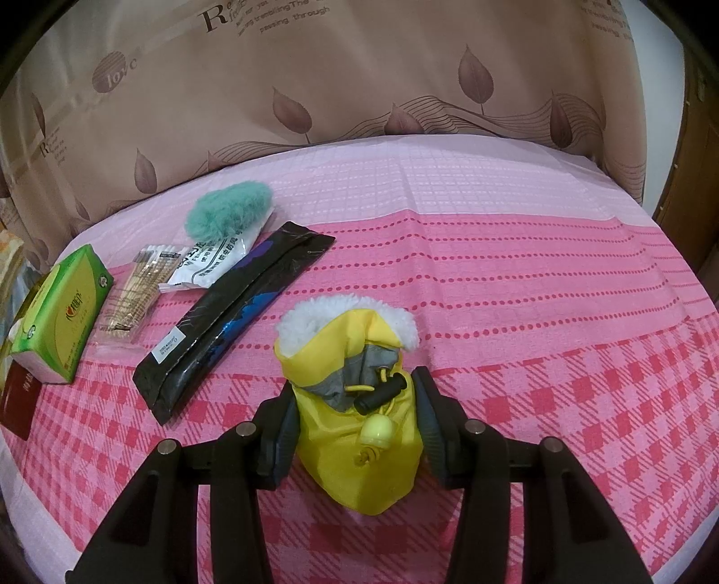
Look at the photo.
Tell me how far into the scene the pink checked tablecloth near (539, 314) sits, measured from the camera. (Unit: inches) 5.4
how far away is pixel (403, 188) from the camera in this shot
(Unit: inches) 9.2
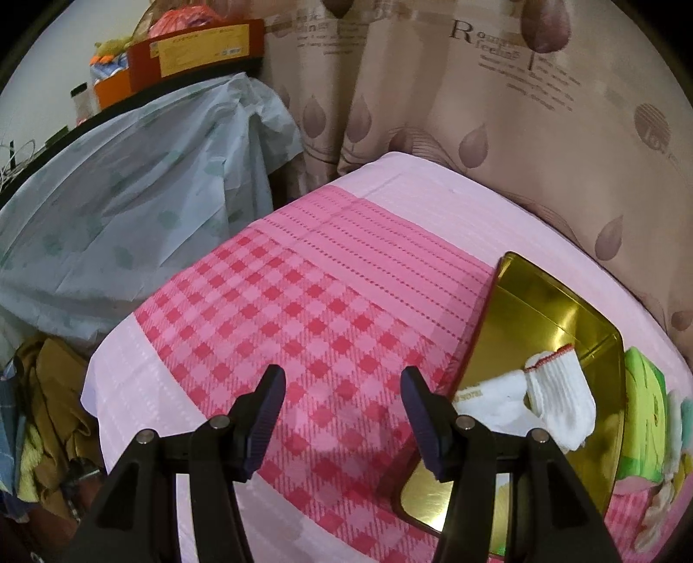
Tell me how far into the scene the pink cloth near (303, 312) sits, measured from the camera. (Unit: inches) 8.7
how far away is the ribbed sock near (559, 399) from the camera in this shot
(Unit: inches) 5.6
